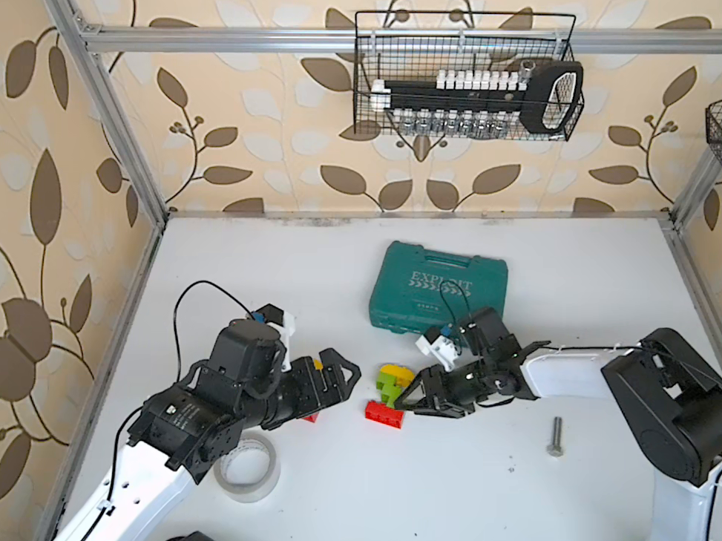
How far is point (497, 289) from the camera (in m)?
1.06
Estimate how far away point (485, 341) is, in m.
0.81
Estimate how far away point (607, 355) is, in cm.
59.7
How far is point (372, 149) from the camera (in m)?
1.13
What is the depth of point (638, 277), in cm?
112.7
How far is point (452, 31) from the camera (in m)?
0.92
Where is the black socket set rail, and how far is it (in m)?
(545, 96), 0.850 m
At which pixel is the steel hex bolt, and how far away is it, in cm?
(555, 448), 88.1 cm
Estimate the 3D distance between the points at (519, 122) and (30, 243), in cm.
80.0
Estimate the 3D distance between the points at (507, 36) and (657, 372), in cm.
60.6
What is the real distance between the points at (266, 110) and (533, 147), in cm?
54.5
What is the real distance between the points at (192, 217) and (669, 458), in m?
1.05
